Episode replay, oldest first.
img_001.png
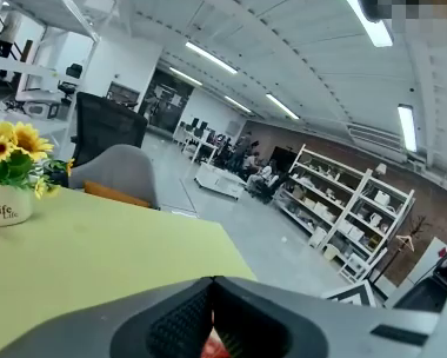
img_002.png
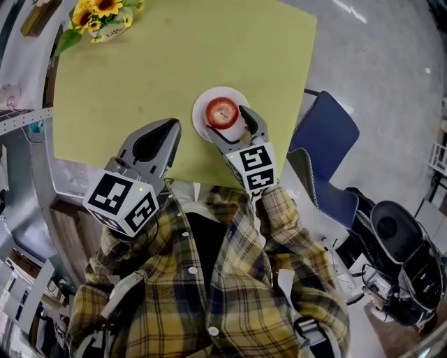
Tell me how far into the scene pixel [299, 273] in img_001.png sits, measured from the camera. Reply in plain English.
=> Relative to the camera, pixel [299, 273] in img_001.png sits at a depth of 2.23 meters.
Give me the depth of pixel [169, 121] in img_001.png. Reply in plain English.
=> Measured from the camera, pixel [169, 121] in img_001.png is 4.91 meters away.
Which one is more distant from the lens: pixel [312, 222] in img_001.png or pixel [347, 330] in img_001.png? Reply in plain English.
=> Of pixel [312, 222] in img_001.png and pixel [347, 330] in img_001.png, the more remote from the camera is pixel [312, 222] in img_001.png.
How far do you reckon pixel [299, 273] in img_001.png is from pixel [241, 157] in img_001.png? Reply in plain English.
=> The vector from pixel [299, 273] in img_001.png to pixel [241, 157] in img_001.png has a length of 3.44 meters.
